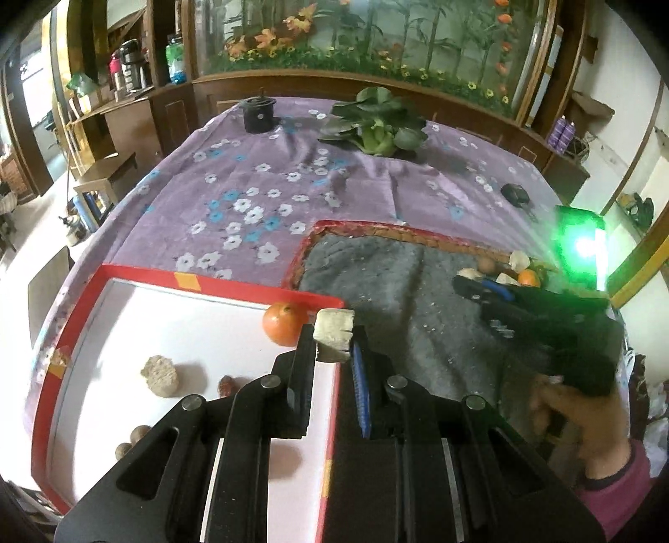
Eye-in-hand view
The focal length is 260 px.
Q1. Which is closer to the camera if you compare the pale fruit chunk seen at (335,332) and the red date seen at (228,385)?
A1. It looks like the pale fruit chunk is nearer.

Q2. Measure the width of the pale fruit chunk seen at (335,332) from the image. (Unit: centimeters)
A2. I'd put it at 1.6 cm.

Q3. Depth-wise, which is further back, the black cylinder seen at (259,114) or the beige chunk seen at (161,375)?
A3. The black cylinder, I'd say.

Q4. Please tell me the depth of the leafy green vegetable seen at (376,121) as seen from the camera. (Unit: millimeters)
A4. Depth: 350 mm.

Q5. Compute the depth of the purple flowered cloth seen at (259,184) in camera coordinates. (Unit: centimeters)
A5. Approximately 32.5 cm.

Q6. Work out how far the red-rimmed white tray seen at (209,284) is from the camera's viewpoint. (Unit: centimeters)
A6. Maybe 19.8 cm.

